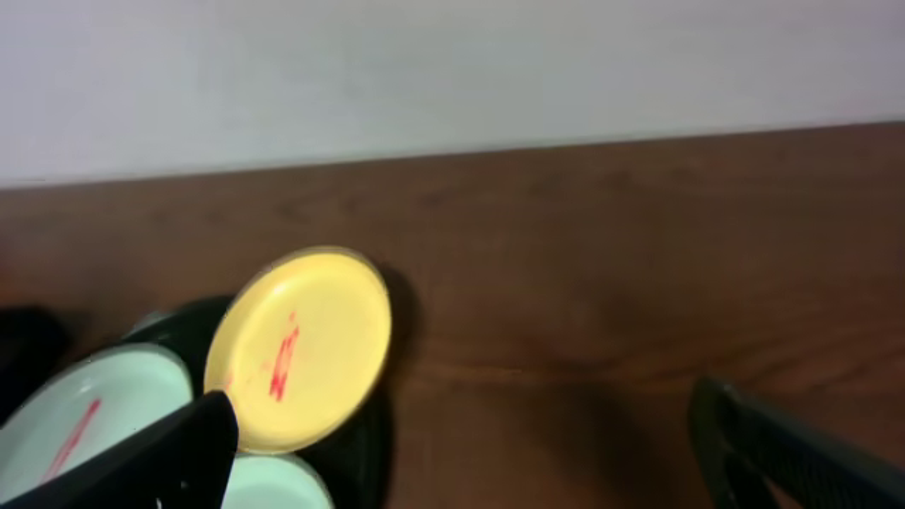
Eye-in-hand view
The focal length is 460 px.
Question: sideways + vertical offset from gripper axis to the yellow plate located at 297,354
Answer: 14.2 cm to the left, 19.1 cm down

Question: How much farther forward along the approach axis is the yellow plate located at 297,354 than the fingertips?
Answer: 27.4 cm

